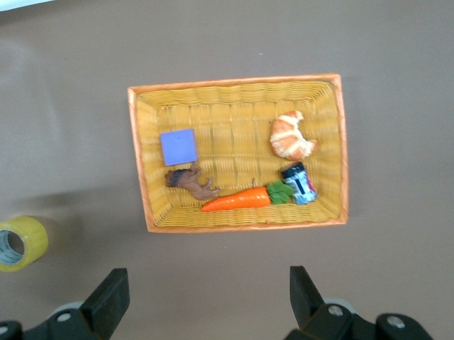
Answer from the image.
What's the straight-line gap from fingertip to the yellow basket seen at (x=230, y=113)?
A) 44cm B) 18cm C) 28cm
A
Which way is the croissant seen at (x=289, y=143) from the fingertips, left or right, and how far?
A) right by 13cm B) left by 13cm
A
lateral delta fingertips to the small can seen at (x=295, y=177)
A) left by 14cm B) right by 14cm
B
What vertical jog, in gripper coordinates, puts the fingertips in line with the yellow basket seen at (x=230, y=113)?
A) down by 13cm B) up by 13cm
B
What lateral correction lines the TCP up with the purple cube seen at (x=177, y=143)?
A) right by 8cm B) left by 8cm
B
